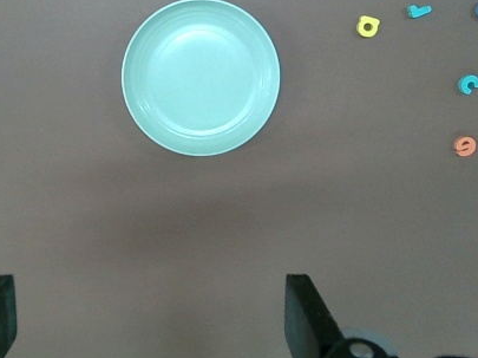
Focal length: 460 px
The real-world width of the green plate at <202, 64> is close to 20 cm.
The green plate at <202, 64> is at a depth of 59 cm.
